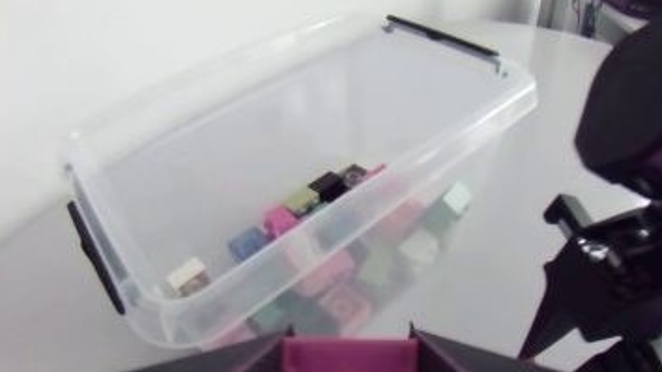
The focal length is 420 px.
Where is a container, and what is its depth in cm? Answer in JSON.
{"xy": [369, 92], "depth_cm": 38.1}
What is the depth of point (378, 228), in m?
0.223
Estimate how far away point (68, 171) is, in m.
0.213
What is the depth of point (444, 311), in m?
0.341
